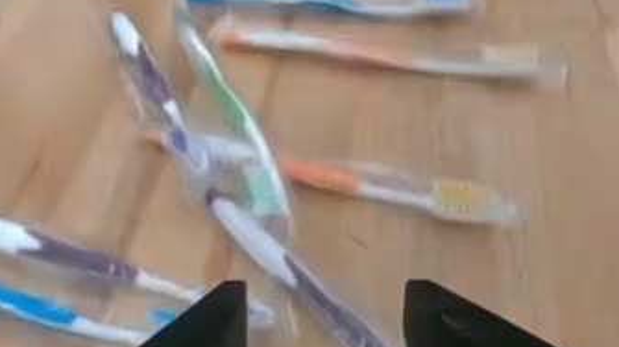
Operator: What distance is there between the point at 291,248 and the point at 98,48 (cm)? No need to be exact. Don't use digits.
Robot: twenty centimetres
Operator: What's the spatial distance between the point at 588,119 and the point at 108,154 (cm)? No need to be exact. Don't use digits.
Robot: twenty-five centimetres
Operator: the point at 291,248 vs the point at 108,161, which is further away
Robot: the point at 108,161
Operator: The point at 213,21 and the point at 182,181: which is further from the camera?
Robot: the point at 213,21
